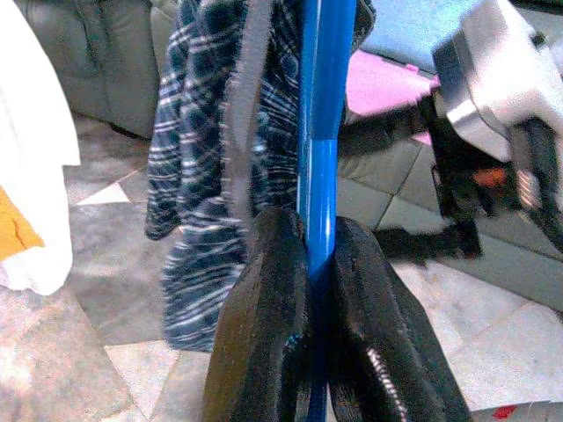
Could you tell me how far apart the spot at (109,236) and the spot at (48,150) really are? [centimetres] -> 38.8
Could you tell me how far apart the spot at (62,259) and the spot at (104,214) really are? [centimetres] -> 23.8
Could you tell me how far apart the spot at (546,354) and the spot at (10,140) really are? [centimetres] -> 125.9
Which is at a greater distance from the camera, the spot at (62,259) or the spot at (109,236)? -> spot at (109,236)
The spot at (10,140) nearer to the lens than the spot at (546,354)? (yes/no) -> yes
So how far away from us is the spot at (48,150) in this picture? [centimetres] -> 63.6
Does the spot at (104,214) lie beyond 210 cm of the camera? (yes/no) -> no
